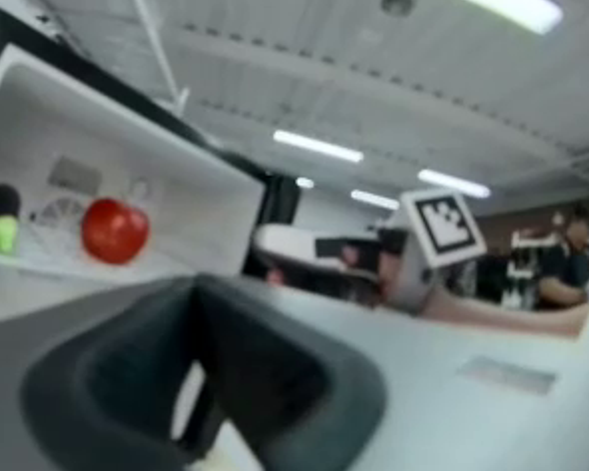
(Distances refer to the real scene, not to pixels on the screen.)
line length the spot at [348, 172] to the spot at [258, 124]: 2061 millimeters.
sensor-to-spot at [16, 116] distance: 251 millimeters.
proximity winner the spot at [258, 124] vs the spot at [58, 206]: The spot at [58, 206].
distance from camera to the spot at [394, 188]: 6371 millimeters.
the spot at [202, 204] range from camera: 488 millimeters.
farther from camera (the spot at [348, 172] vs the spot at [418, 294]): The spot at [348, 172].
measured distance the spot at [58, 206] to the spot at [394, 188]: 6523 millimeters.
